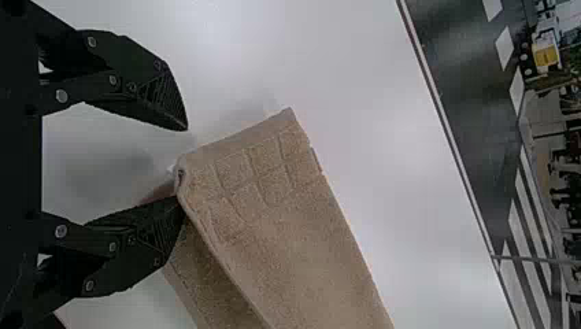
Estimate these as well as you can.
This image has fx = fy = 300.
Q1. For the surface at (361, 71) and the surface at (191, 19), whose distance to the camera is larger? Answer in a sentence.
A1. The surface at (361, 71) is more distant.

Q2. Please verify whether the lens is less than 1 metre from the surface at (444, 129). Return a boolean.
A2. False

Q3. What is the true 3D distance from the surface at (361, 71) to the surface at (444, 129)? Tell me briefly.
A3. About 2.85 metres, straight-line.

